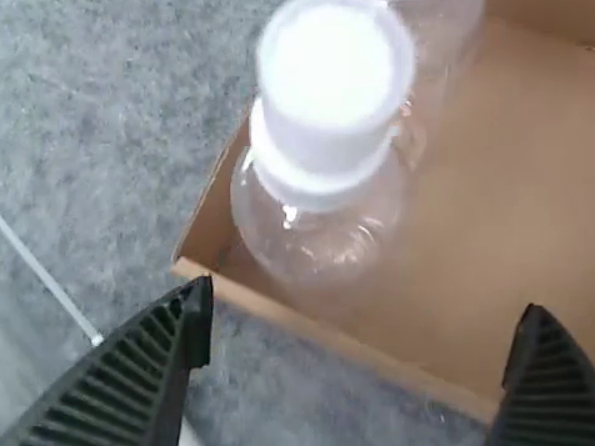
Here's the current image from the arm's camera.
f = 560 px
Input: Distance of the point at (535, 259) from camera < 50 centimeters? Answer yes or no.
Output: yes
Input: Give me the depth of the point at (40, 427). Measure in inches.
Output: From the viewpoint of this photo, the point at (40, 427) is 3.4 inches away.
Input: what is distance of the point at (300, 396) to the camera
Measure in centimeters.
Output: Relative to the camera, the point at (300, 396) sits at a depth of 19.8 centimeters.
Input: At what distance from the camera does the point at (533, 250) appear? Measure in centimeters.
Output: The camera is separated from the point at (533, 250) by 21.3 centimeters.
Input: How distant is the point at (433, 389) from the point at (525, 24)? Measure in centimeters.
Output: Straight-line distance, the point at (525, 24) to the point at (433, 389): 16.2 centimeters.
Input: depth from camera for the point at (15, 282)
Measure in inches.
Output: The distance between the lens and the point at (15, 282) is 8.5 inches.
